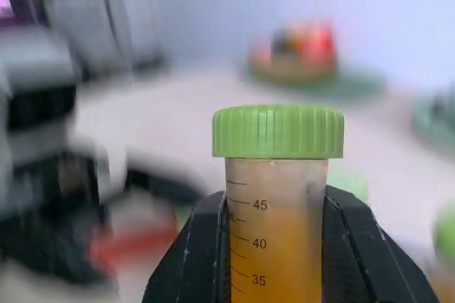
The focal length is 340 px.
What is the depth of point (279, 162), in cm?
8.2
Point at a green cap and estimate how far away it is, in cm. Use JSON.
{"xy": [278, 131], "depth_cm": 8.0}
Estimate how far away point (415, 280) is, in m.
0.06
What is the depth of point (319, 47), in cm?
72.5
